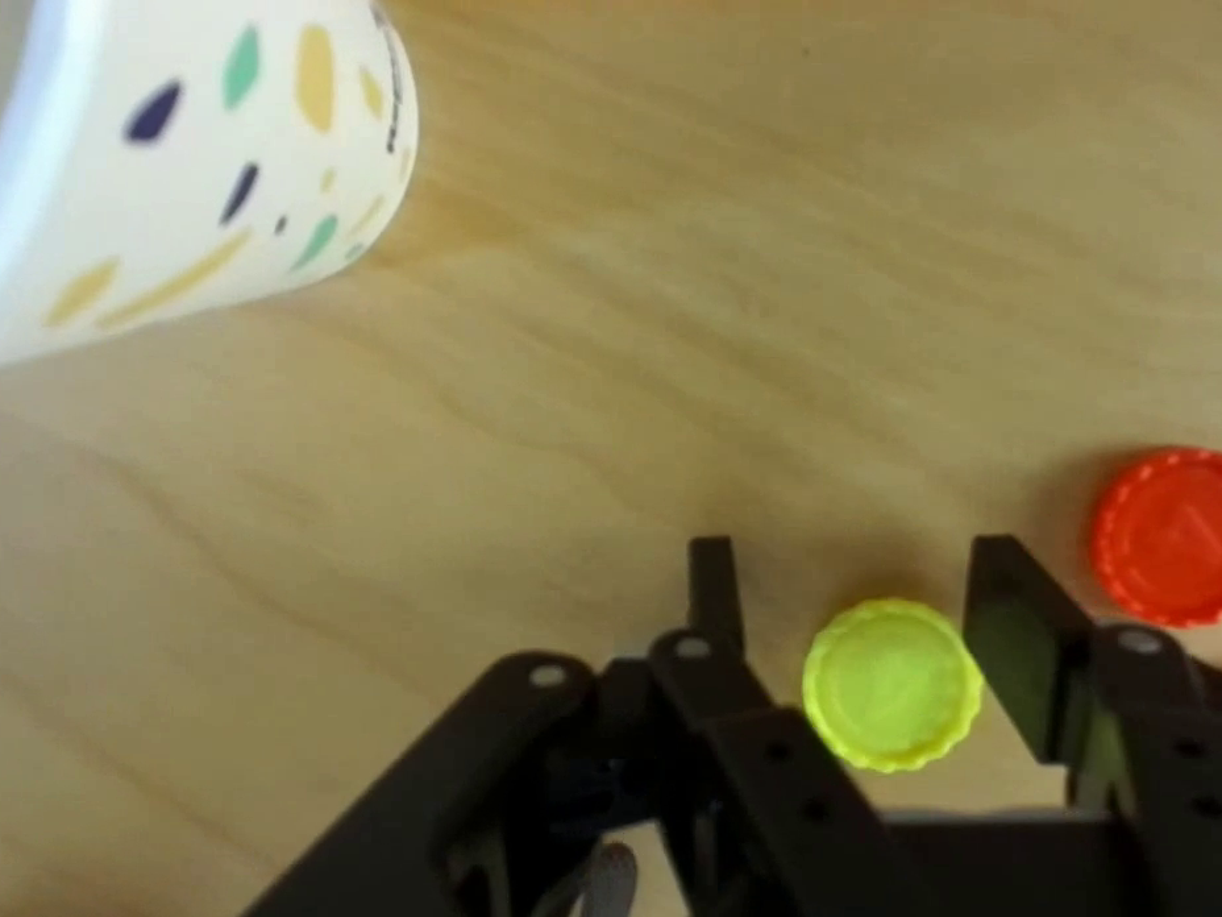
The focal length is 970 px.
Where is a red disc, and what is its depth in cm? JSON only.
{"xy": [1187, 528], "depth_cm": 16.8}
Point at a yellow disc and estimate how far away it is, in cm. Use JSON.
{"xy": [894, 683], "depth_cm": 17.7}
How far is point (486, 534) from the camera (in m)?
0.176
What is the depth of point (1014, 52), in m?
0.153
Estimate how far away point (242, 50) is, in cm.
8.5
